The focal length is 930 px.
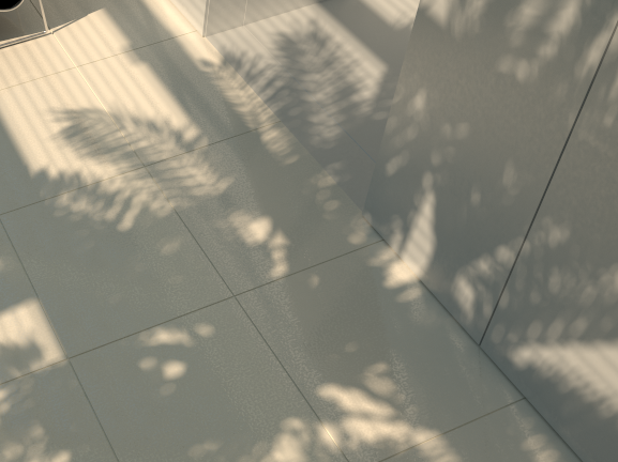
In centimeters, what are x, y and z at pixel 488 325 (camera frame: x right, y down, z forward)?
(77, 41, 405)

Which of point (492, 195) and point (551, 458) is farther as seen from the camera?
point (492, 195)

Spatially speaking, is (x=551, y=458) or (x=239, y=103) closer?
(x=551, y=458)

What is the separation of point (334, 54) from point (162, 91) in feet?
3.50

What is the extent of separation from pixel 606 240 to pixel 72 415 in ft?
7.24

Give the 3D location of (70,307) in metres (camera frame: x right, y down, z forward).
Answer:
(-1.11, 0.35, 4.32)

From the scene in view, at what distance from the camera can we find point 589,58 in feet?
11.2

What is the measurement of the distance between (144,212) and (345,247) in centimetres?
106

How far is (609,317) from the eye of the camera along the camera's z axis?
11.3 ft

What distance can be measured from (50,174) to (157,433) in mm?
1912

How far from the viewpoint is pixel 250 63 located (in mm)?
5877

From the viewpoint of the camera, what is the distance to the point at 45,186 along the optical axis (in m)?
5.01

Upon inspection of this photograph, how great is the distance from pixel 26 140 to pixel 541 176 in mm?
2974

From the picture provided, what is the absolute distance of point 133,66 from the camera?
5.88m

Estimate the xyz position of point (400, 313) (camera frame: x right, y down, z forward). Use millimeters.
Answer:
(411, 376, 4265)

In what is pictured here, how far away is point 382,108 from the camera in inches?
216

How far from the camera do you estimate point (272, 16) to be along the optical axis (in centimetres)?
628

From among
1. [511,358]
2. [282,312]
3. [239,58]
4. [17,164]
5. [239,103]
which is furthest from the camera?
[239,58]

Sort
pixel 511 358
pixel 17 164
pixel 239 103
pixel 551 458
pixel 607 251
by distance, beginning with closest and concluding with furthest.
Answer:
1. pixel 607 251
2. pixel 551 458
3. pixel 511 358
4. pixel 17 164
5. pixel 239 103

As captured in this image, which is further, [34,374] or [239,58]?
[239,58]

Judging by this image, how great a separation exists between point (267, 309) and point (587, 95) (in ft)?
5.36

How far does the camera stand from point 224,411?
151 inches

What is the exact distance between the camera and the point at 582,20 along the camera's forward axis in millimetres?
3439
